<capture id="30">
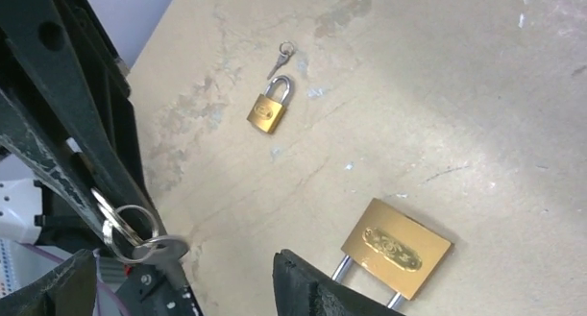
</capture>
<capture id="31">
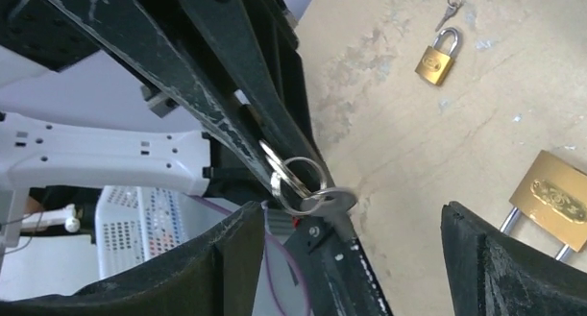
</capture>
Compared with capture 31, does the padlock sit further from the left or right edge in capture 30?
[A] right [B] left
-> [A]
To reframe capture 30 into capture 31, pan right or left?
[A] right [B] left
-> [B]
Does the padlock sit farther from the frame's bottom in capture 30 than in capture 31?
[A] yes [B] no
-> [B]
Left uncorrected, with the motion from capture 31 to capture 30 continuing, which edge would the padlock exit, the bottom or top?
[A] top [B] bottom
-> [B]
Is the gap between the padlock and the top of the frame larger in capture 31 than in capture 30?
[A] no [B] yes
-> [A]
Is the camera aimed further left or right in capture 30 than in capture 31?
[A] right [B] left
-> [A]
